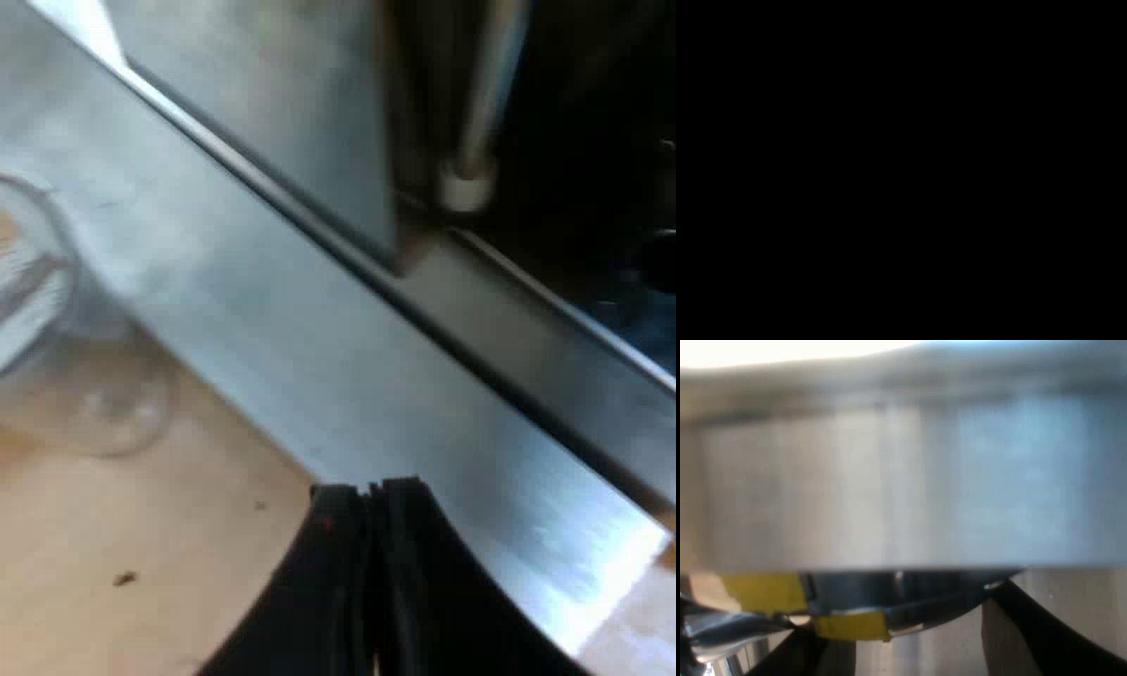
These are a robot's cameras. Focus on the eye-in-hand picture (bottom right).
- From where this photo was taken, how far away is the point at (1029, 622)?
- It's roughly 0.095 m from the lens.
